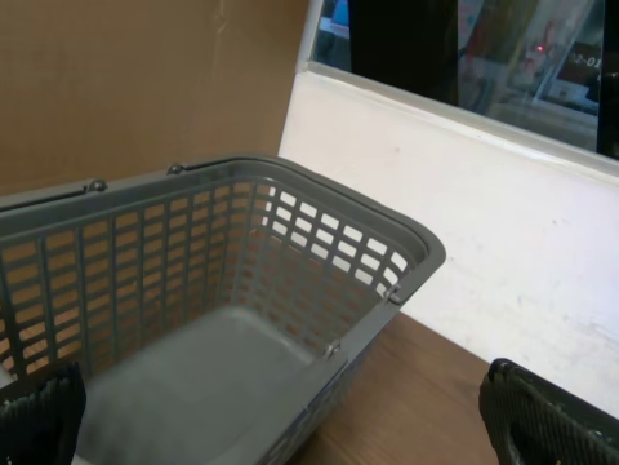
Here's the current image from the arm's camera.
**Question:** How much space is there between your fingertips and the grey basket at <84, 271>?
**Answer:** From the fingertips, the distance to the grey basket at <84, 271> comes to 384 millimetres.

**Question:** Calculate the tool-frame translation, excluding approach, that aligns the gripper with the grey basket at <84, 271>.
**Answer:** To center the grey basket at <84, 271> on the tool axis, the gripper moves 199 millimetres left and 149 millimetres down.

